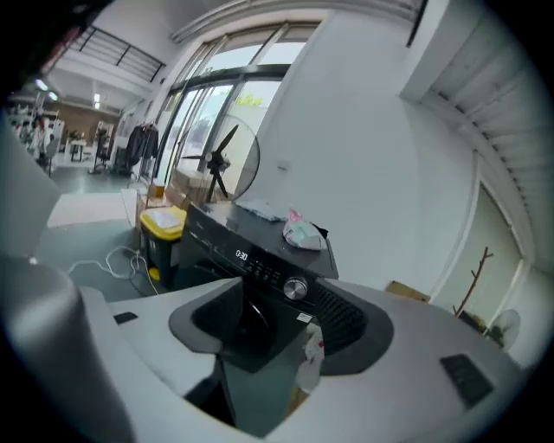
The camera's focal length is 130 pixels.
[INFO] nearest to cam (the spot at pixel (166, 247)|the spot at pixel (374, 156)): The spot at pixel (166, 247).
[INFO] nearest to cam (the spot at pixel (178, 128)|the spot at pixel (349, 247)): The spot at pixel (349, 247).
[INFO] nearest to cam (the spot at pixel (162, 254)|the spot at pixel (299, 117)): The spot at pixel (162, 254).
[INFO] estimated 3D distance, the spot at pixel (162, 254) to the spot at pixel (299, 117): 1.57 m.
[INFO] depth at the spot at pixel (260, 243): 0.39 m.
